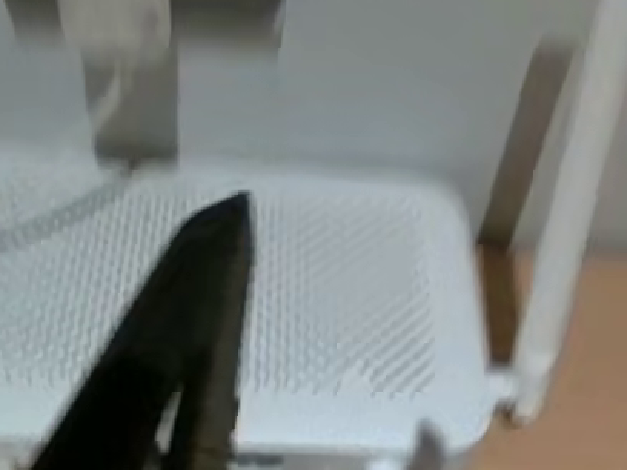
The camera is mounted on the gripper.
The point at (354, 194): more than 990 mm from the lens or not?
No.

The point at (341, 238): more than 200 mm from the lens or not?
Yes.

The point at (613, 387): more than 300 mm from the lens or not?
Yes.

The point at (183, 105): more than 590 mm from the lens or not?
No.

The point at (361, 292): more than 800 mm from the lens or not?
No.

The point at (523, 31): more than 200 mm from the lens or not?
Yes.

